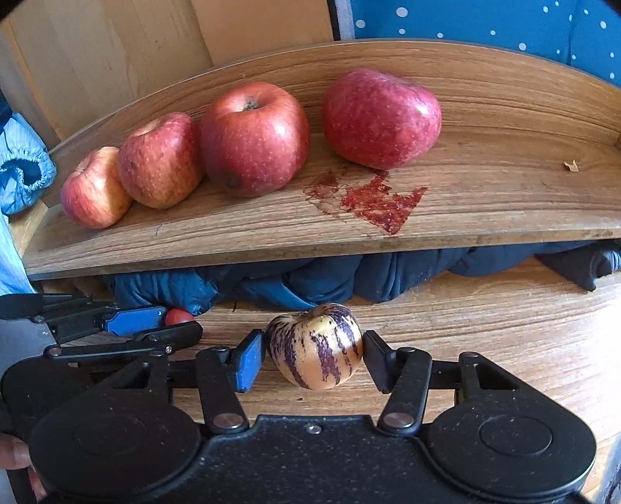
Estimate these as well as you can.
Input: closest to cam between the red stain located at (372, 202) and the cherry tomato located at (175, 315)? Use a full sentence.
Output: In this photo, of the red stain located at (372, 202) and the cherry tomato located at (175, 315), the one closer to the camera is the red stain.
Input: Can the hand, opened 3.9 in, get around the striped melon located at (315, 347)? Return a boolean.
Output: true
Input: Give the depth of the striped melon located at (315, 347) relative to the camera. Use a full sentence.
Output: From the viewpoint of this photo, the striped melon located at (315, 347) is 4.9 in away.
